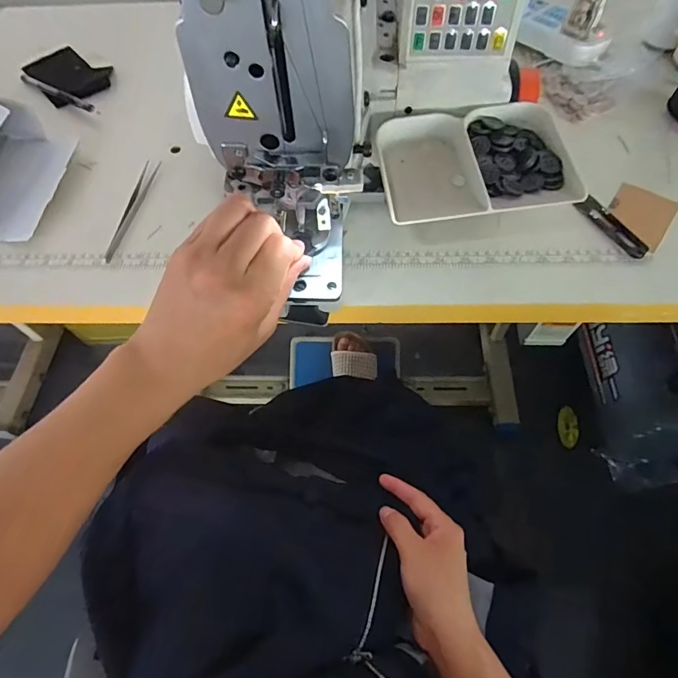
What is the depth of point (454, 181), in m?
0.38
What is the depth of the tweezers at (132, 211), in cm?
49.1
